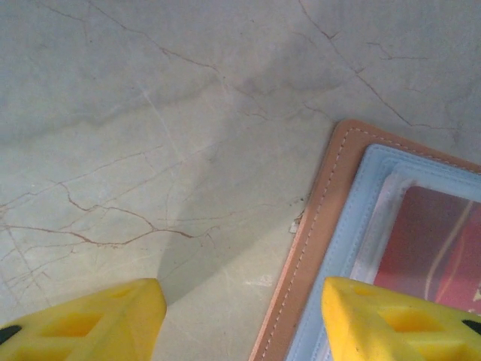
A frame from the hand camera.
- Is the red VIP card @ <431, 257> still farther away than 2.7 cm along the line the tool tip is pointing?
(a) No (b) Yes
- a
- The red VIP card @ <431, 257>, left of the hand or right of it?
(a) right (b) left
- a
